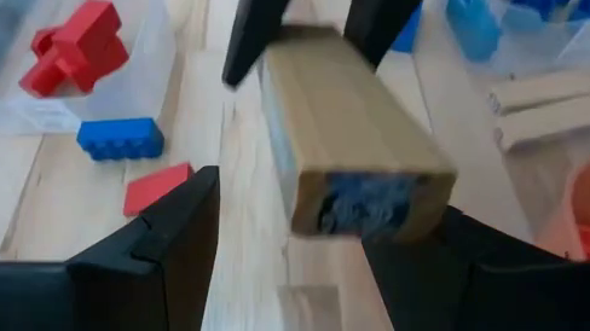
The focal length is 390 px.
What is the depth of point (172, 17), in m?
0.450
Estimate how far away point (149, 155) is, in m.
0.336
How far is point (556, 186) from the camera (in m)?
0.275
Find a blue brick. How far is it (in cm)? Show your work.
Position in the image: (115, 139)
Edge pixels: (77, 142), (162, 137)
Span in the image = √((162 - 77)² + (142 - 137)²) = 85 px
Physical span ≈ 6.9 cm
Depth = focal length × physical span / span in the image = 390 × 6.9 / 85 = 31.7 cm
